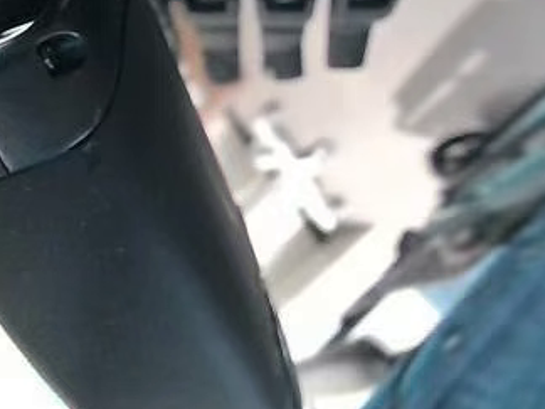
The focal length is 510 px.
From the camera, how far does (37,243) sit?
67mm

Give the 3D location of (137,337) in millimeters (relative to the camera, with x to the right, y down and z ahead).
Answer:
(-22, 21, 82)

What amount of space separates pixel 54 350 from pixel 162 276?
0.02 metres

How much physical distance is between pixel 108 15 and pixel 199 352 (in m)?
0.06

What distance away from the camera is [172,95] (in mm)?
71

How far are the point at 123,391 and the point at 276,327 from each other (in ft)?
0.10

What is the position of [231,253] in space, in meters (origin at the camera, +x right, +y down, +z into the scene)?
(-0.007, 0.008, 0.085)

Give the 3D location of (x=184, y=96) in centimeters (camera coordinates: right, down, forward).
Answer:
(-1.3, -1.6, 7.5)

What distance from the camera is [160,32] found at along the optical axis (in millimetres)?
71

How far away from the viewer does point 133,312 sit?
0.08 m

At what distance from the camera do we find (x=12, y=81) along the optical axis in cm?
5.6

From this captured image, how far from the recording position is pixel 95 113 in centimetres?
6.2

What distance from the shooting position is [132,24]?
0.212 feet

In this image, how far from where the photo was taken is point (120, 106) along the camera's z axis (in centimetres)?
6.4

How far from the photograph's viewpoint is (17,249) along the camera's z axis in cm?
6.6

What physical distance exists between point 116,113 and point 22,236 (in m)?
0.02
